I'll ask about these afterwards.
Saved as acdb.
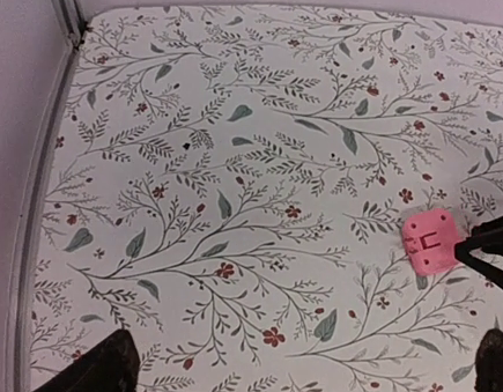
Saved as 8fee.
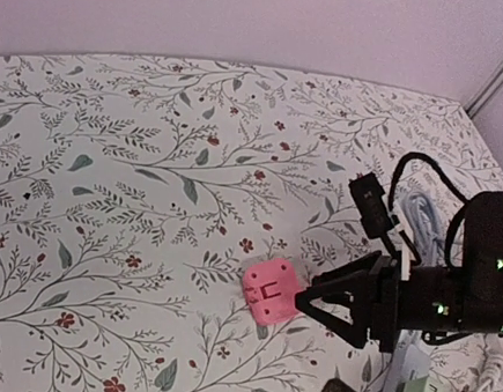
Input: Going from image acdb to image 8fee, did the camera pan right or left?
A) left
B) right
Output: B
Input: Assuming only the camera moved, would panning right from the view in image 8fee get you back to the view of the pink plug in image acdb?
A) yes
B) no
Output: B
